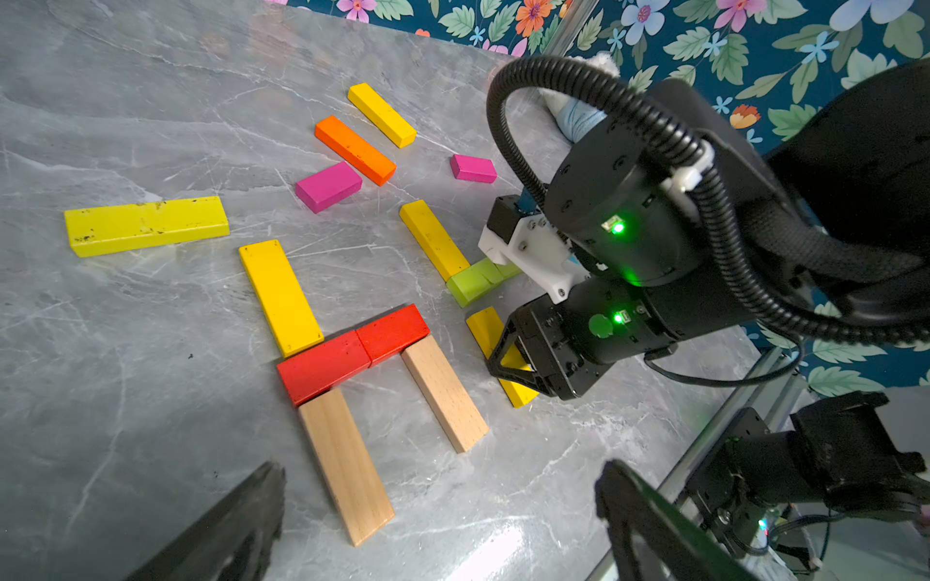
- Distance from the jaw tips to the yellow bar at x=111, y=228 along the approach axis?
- 15.7 centimetres.
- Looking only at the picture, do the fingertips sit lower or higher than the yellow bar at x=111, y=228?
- Lower.
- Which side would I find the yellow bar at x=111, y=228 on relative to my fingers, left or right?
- Left.
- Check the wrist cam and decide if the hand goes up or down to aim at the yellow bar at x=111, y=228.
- Up.
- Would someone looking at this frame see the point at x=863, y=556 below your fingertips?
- Yes.
